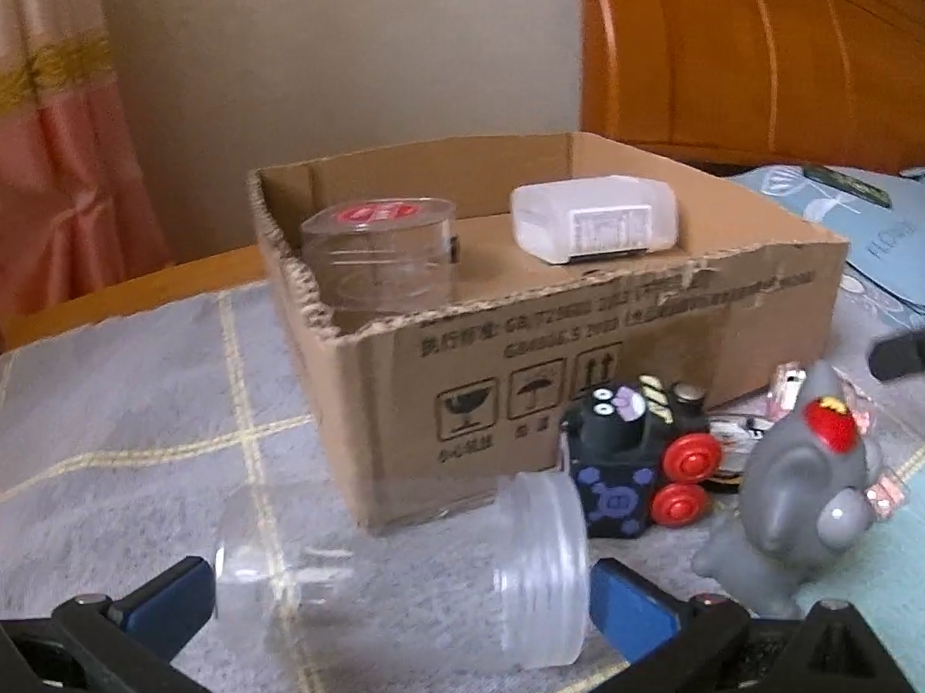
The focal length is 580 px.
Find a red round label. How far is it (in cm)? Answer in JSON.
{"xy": [376, 210], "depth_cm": 27.8}
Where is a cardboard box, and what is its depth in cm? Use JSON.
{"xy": [431, 405], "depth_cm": 16.4}
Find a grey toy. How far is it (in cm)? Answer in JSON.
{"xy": [804, 506], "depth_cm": 11.7}
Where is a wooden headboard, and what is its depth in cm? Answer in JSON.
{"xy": [744, 35], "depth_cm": 67.6}
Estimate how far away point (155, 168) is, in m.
0.779
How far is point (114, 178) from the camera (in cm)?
58.8
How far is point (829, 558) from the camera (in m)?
0.122
